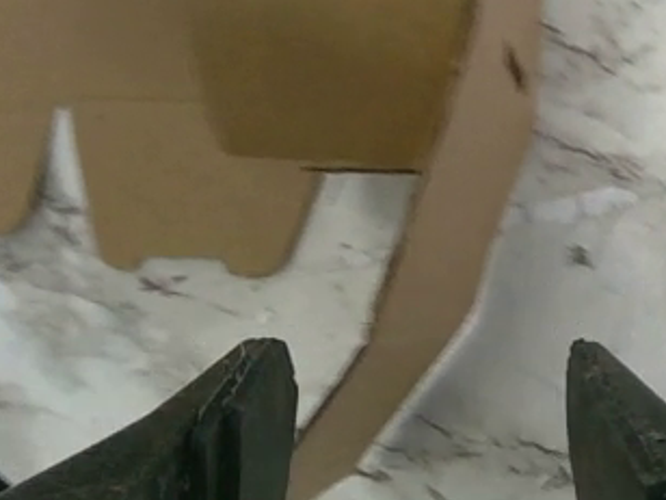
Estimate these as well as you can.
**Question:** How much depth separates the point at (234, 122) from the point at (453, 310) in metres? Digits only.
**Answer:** 0.051

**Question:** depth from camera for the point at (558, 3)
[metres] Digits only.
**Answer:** 0.233

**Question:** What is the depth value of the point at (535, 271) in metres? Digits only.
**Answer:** 0.232

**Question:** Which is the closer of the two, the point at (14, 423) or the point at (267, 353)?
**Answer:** point at (267, 353)

